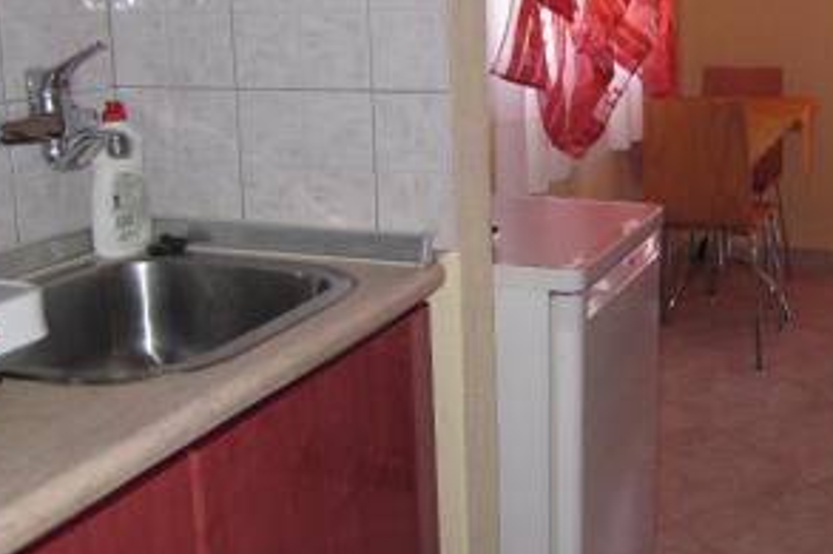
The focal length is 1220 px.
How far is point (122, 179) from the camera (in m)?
1.795
